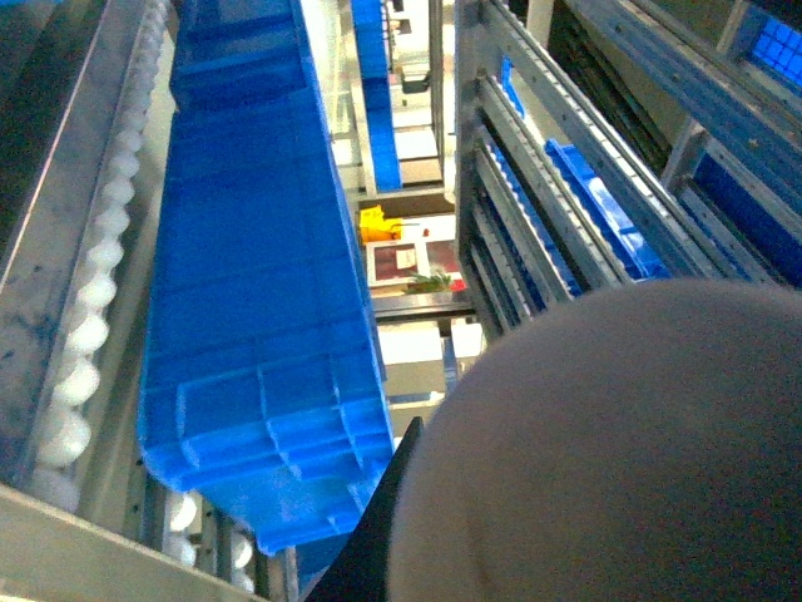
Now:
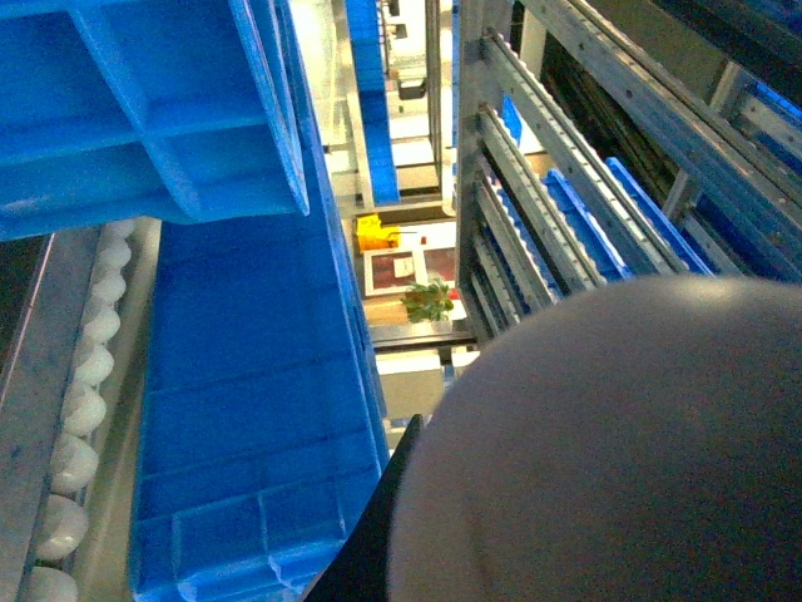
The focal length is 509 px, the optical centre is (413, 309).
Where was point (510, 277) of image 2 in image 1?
[508, 243]
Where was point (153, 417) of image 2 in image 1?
[160, 307]
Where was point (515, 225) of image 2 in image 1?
[514, 190]
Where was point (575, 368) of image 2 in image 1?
on the gripper
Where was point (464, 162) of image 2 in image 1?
[463, 129]
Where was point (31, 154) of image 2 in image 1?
out of view
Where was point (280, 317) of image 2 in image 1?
[280, 225]
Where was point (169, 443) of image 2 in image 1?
[175, 328]
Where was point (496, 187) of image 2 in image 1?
[496, 154]
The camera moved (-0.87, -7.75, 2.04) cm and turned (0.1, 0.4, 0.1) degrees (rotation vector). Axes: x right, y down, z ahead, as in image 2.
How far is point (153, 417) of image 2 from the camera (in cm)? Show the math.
In image 1: (160, 307)
Lens distortion: small
Corrected for the turn = (160, 307) rotated by (-0.1, -0.4, -0.1) degrees = (156, 308)
Disparity in y = 308 - 417 = -109 px
Pixels from centre = 308 - 309 = -1 px
Depth = (focal length * move down - pixels from centre * move ahead) / disparity = (509 * (-7.75) - (-1) * 2.04) / (-109) = (-3944.75 - (-2.04)) / (-109) = -3942.71 / (-109) = 36.2 cm
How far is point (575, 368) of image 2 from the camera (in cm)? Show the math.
In image 1: it moves with the camera, so can't triangulate
Estimated depth ~ 6.4 cm
